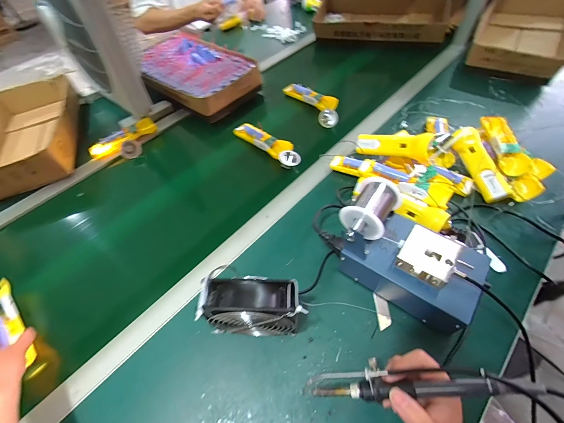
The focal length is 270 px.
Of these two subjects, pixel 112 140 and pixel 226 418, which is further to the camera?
pixel 112 140

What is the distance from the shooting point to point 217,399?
36.7 cm

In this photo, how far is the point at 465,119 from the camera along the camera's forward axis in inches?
27.80

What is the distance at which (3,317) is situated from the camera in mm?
424

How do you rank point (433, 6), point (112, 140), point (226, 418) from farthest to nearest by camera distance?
point (433, 6) → point (112, 140) → point (226, 418)

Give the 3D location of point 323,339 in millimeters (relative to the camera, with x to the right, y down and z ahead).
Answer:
(62, 189, 400)

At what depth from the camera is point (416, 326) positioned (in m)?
0.397

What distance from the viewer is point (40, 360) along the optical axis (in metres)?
0.427

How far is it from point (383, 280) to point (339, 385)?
0.156m

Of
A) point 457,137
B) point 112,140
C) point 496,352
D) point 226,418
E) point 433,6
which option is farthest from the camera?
point 433,6

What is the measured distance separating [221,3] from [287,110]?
56.2 cm

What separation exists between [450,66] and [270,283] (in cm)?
84.9

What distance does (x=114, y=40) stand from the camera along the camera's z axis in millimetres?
570

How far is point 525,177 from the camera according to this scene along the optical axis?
487mm

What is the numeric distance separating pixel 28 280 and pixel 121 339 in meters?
0.920

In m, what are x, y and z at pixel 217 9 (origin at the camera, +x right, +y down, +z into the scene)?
(-0.234, -0.732, 0.980)

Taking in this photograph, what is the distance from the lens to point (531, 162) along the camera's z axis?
19.34 inches

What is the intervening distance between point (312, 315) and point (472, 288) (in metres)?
0.222

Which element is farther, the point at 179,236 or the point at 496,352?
the point at 179,236

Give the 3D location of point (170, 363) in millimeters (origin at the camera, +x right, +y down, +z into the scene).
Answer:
(-164, 223, 397)

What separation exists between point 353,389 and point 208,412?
207 mm

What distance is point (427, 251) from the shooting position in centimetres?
37.5

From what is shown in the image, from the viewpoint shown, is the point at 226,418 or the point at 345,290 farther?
the point at 345,290
